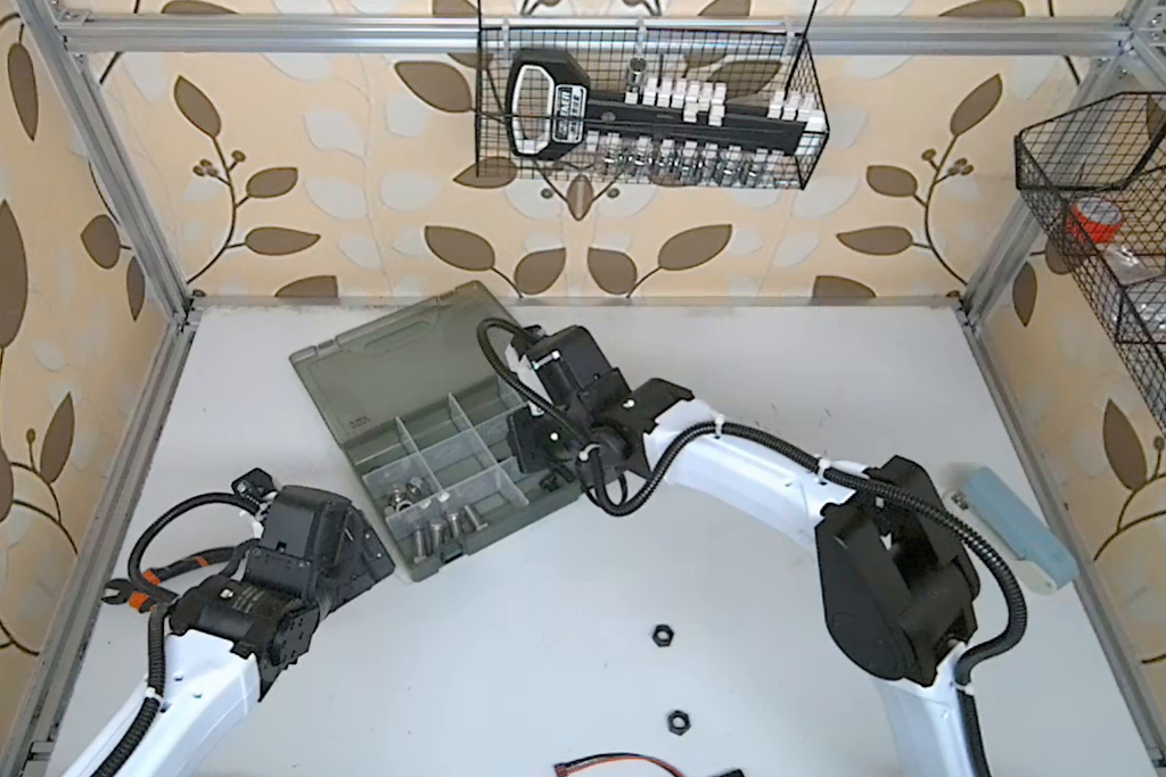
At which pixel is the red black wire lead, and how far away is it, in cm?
(560, 768), 82.3 cm
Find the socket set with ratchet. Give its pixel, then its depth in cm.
(640, 130), 86.1 cm
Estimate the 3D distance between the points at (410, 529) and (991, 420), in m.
0.77
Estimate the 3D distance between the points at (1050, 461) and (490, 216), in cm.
81.1
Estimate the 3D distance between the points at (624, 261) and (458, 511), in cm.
45.3
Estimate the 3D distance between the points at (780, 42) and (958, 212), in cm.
39.2
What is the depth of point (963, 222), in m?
1.15
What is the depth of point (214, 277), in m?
1.24
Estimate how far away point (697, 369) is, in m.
1.19
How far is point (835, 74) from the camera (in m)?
0.99
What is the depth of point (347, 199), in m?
1.12
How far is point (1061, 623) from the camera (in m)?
0.92
